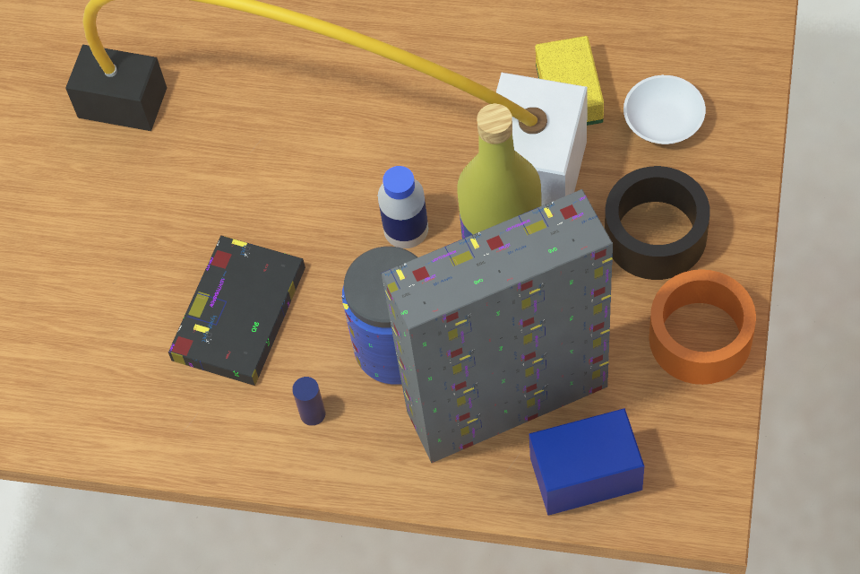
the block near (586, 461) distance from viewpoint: 1.77 m
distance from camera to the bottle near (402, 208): 1.89 m
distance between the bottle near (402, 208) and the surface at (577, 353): 0.24 m
